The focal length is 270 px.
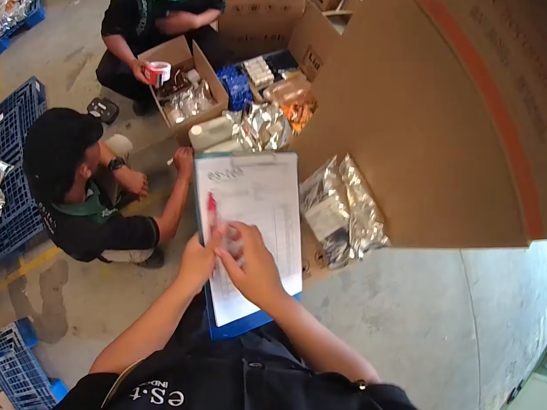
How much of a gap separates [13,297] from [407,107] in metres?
2.140

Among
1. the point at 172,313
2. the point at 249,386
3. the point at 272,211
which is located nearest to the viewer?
the point at 249,386

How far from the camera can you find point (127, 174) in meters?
0.811

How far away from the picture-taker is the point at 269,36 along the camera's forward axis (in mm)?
1347

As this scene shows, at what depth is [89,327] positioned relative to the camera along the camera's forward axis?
115.2cm

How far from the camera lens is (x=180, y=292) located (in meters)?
0.373

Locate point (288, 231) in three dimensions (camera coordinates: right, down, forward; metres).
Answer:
(0.030, 0.054, 0.543)

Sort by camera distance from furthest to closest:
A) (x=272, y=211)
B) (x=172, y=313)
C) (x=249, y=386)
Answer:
1. (x=272, y=211)
2. (x=172, y=313)
3. (x=249, y=386)

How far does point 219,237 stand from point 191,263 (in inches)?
2.46

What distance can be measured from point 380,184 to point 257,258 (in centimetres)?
40.3

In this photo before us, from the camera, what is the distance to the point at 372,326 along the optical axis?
1477 millimetres

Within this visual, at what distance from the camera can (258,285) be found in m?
0.383

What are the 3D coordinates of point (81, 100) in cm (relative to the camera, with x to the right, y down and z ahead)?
(-116.8, -66.9, 127.4)

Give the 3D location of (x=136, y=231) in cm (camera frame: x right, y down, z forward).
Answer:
(-44.2, 8.3, 79.8)

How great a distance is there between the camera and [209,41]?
127.3cm

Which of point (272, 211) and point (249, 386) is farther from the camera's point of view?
point (272, 211)

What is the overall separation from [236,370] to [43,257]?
5.291ft

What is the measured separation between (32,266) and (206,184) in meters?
1.557

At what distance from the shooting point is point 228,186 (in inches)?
17.72

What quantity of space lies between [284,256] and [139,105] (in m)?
1.281

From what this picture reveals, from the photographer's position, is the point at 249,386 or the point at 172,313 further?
the point at 172,313

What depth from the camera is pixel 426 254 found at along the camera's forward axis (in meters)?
1.591
